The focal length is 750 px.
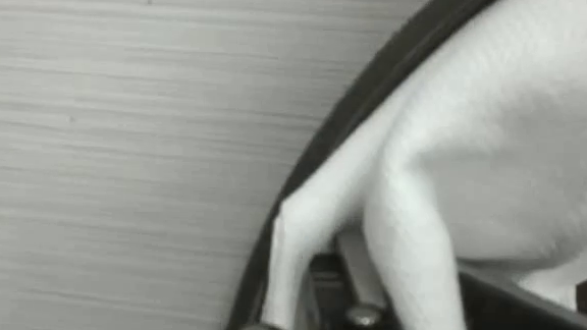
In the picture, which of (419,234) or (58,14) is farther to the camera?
(58,14)

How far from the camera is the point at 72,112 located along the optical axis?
24.4cm

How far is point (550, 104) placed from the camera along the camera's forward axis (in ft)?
0.475

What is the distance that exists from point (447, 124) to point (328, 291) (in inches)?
1.57

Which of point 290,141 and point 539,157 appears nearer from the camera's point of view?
point 539,157

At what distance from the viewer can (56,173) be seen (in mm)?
244

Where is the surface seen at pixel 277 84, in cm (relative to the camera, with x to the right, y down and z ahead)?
(-0.5, -2.5, 23.6)

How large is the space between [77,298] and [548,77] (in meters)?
0.167

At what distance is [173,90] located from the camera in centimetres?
24.0

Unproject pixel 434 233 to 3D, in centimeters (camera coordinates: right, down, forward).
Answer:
(2.6, 1.3, 14.1)

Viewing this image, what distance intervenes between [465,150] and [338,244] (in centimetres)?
3.5

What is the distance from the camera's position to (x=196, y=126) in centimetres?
23.9

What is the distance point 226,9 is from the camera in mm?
238

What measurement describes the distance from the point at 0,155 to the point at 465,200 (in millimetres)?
163

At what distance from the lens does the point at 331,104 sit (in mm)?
234

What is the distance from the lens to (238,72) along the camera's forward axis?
0.779 feet

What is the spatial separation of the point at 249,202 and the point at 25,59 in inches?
3.48

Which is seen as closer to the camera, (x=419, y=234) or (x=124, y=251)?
(x=419, y=234)

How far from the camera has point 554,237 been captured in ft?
0.522

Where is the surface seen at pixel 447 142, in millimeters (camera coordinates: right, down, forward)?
(30, -4, 148)

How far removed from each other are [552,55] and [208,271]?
13.3cm
